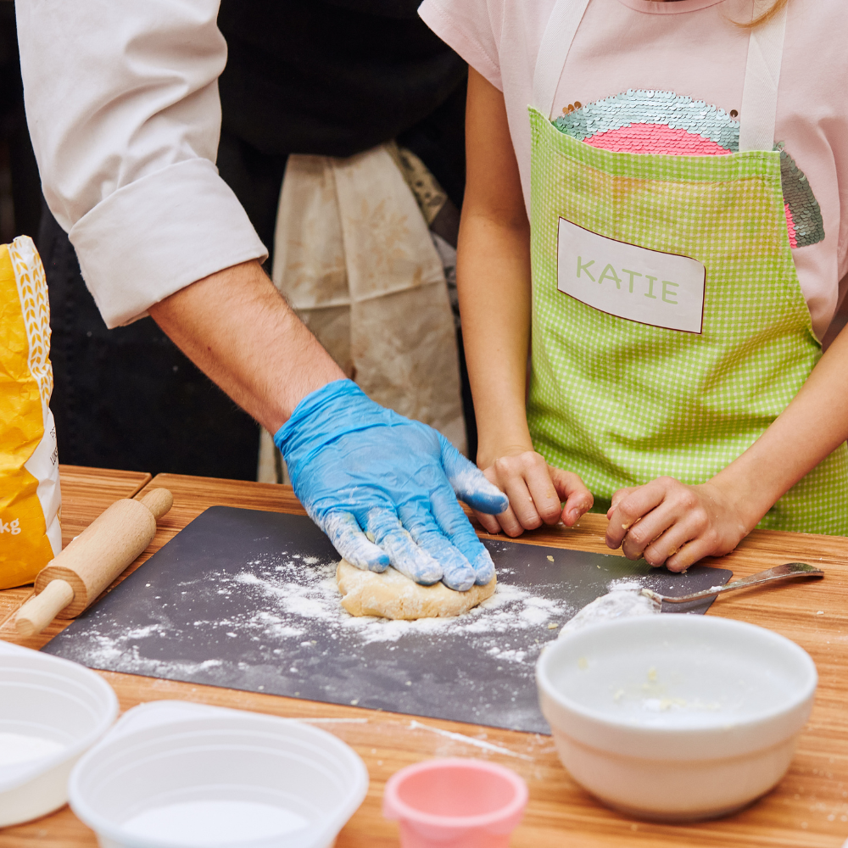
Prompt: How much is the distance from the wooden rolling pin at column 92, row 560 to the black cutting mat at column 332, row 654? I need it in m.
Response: 0.194 m

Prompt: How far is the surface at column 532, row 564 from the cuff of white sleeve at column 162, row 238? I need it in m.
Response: 0.392 m

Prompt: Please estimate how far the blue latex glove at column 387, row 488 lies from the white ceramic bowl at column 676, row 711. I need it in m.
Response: 0.338 m

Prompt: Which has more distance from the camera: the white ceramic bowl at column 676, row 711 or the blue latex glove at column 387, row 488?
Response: The blue latex glove

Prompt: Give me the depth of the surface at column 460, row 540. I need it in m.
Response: 1.096 m

